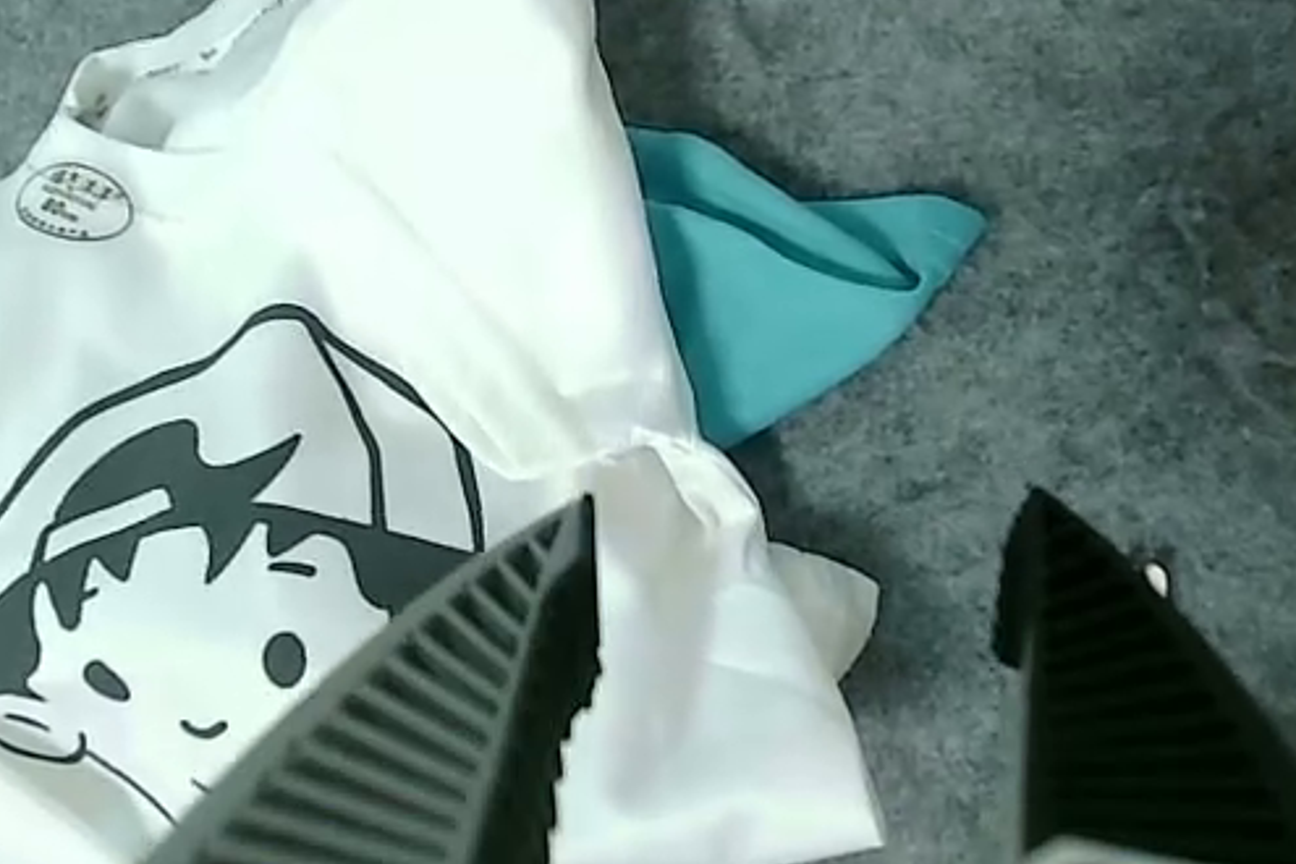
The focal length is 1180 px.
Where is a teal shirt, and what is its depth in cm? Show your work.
Location: (789, 294)
Opposite edges: (739, 444), (800, 200)
Apparent span = √((800 - 739)² + (444 - 200)²) = 252 px
Real span ≈ 5.9 cm
Distance from the camera = focal length × real span / apparent span = 1180 × 5.9 / 252 = 27.6 cm
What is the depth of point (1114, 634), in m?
0.10
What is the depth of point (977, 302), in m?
0.28
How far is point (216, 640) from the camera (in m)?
0.24
